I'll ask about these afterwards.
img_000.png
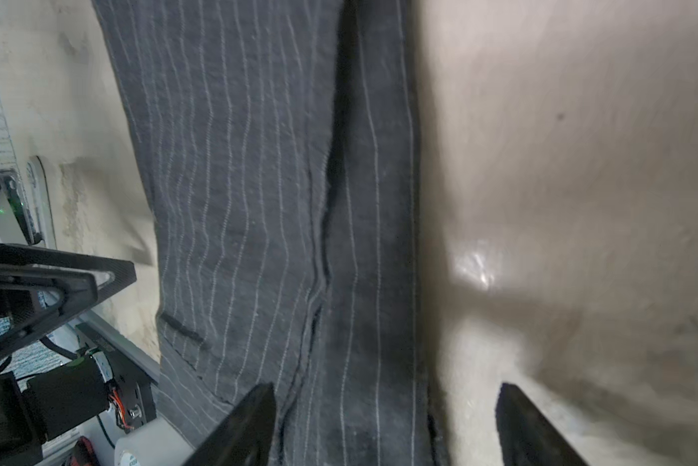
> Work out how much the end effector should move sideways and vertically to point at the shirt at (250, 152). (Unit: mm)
Left by 50 millimeters / up by 49 millimeters
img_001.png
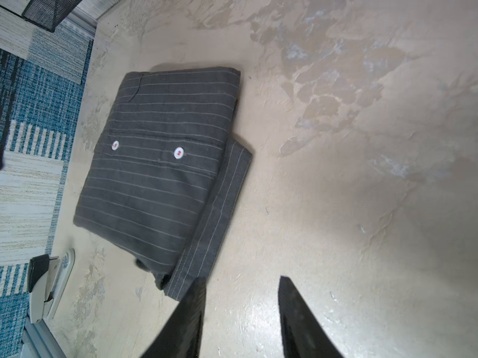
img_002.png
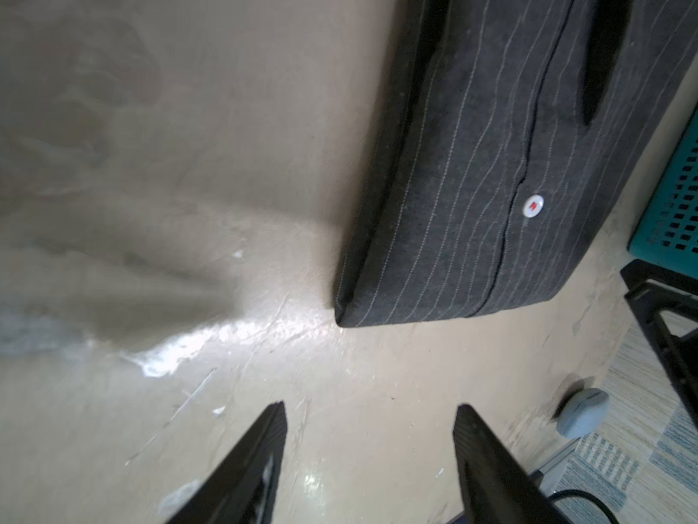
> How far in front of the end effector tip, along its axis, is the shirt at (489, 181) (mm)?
61 millimeters
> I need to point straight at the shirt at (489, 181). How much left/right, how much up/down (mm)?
Right by 52 millimeters / up by 58 millimeters
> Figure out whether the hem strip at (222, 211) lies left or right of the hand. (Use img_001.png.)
Left
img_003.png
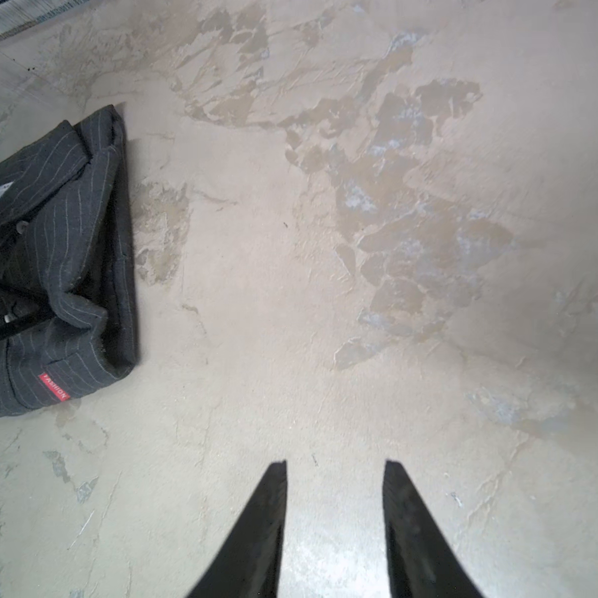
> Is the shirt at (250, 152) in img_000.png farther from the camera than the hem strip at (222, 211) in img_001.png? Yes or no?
No
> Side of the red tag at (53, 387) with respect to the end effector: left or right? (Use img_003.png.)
Left
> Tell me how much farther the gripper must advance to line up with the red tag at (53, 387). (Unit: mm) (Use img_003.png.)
148 millimeters
